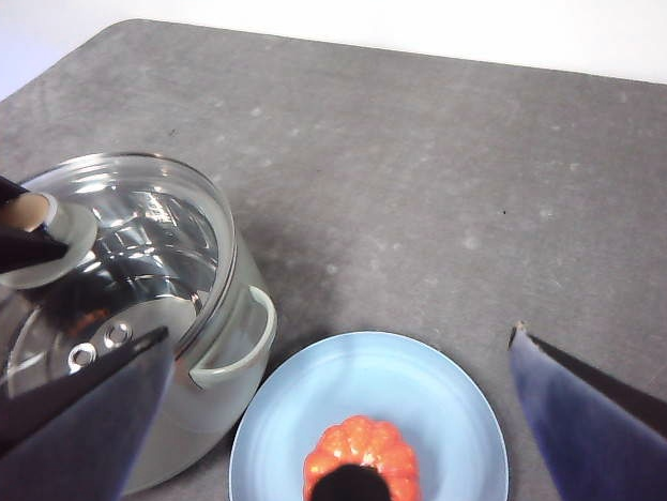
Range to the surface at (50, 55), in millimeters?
1117 mm

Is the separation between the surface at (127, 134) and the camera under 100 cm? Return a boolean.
true

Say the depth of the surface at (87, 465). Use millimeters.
93 mm

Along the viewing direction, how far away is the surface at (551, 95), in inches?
24.8 in

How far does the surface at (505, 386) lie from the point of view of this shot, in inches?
15.6 in

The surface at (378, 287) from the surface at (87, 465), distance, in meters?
0.390 m

